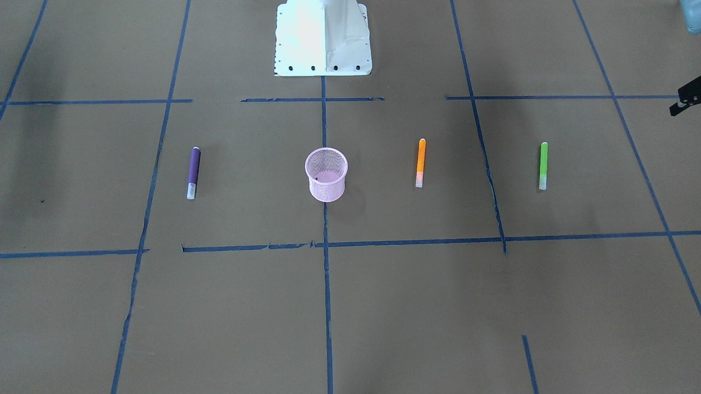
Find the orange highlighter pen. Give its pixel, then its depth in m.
(421, 163), 0.921 m
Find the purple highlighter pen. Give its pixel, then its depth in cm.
(195, 157), 90.1 cm
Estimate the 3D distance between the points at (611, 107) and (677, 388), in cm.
68.9
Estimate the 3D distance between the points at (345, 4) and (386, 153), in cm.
39.0
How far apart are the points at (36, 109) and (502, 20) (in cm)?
129.9
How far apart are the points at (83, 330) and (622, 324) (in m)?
1.094
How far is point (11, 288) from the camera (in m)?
0.769
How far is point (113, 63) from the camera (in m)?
1.015
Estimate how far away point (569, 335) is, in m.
0.779
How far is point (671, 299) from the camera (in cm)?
81.5
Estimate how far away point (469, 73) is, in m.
1.059
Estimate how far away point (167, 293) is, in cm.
78.0
